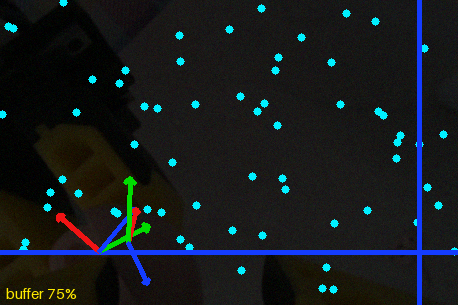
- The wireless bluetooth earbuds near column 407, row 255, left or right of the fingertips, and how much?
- 18.9cm to the right.
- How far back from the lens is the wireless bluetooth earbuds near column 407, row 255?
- ~30.1cm.
